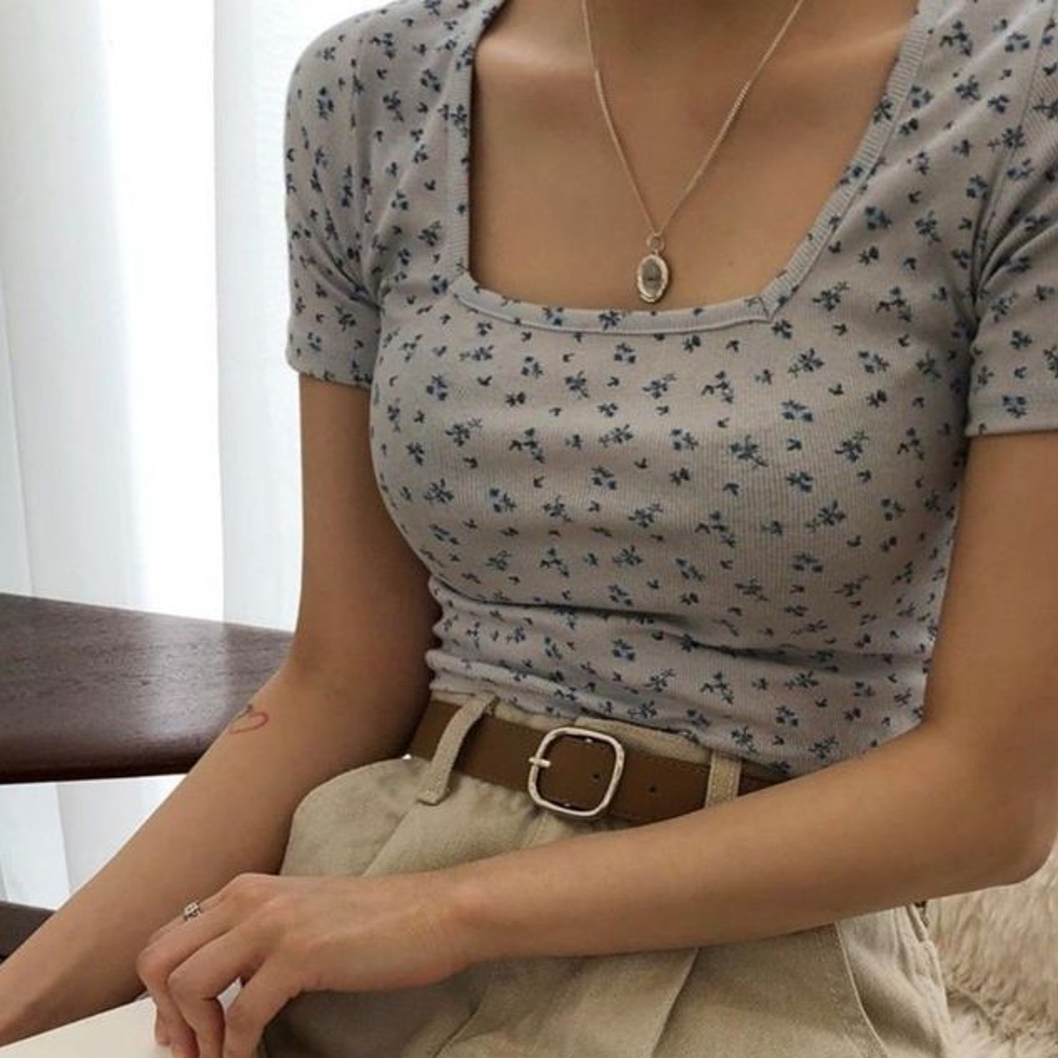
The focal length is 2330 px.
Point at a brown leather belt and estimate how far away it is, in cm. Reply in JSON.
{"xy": [578, 766], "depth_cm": 100.0}
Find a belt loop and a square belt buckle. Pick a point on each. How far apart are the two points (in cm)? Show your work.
Belt loop: at (451, 746), depth ≈ 103.5 cm
Square belt buckle: at (544, 761), depth ≈ 100.2 cm
Difference in the image plane ≈ 4.2 cm
Depth difference = 103.5 - 100.2 = 3.3 cm
Distance = sqrt(difference in the image plane^2 + depth difference^2) = sqrt(4.2^2 + 3.3^2) = 5.3 cm
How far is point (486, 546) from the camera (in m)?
1.023
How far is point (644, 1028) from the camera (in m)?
0.947
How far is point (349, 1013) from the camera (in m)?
0.994
